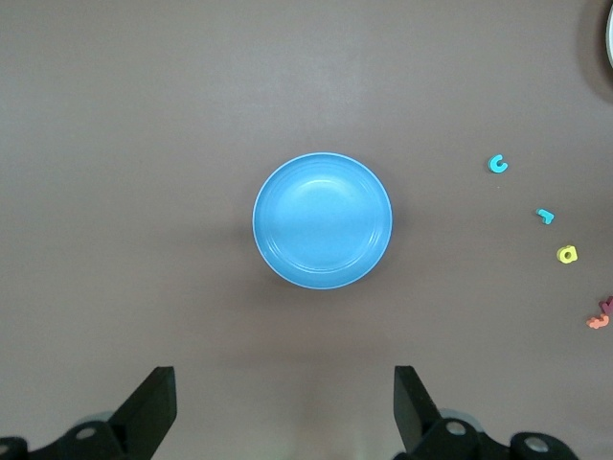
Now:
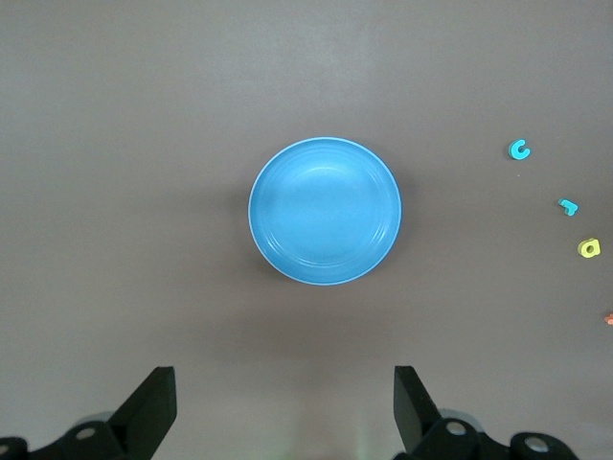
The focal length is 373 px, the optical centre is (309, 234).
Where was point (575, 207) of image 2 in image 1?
[551, 216]
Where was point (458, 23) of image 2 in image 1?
[438, 53]
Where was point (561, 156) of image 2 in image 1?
[536, 170]
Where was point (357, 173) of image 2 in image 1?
[352, 186]
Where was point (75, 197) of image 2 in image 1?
[93, 208]
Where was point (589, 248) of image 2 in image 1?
[567, 254]
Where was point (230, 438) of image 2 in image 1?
[232, 443]
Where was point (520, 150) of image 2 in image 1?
[498, 164]
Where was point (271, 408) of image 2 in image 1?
[272, 412]
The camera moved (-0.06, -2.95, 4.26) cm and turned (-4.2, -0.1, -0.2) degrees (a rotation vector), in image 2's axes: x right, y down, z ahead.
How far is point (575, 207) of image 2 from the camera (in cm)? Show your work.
Same point in image 1: (551, 216)
Lens distortion: small
Corrected for the turn = (551, 216) rotated by (4.2, 0.1, 0.2) degrees = (554, 189)
Parallax in x = 554 − 575 = -21 px
Pixels from centre = 554 − 309 = 245 px
Depth = (focal length × move right − pixels from centre × move ahead) ÷ parallax = (373 × (-0.06) − 245 × 4.26) ÷ (-21) = (-22.38 − 1043.7) ÷ (-21) = -1066.08 ÷ (-21) = 50.8 cm
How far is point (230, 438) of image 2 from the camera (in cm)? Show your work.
Same point in image 1: (232, 443)
Lens distortion: small
Corrected for the turn = (232, 443) rotated by (4.2, 0.1, 0.2) degrees = (235, 408)
Parallax in y = 408 − 438 = -30 px
Pixels from centre = 408 − 234 = 174 px
Depth = (focal length × move down − pixels from centre × move ahead) ÷ parallax = (373 × (-2.95) − 174 × 4.26) ÷ (-30) = (-1100.35 − 741.24) ÷ (-30) = -1841.59 ÷ (-30) = 61.4 cm
